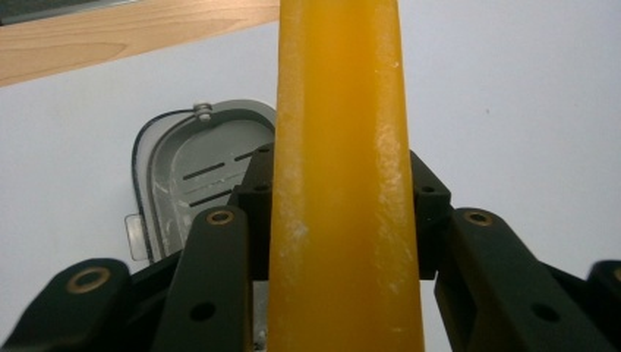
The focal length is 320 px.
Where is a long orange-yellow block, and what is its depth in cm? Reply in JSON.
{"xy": [343, 267], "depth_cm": 7.0}
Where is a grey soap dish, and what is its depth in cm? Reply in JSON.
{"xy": [196, 143], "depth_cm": 18.3}
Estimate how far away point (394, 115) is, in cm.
7.9
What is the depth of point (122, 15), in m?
0.249
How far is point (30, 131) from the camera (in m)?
0.196
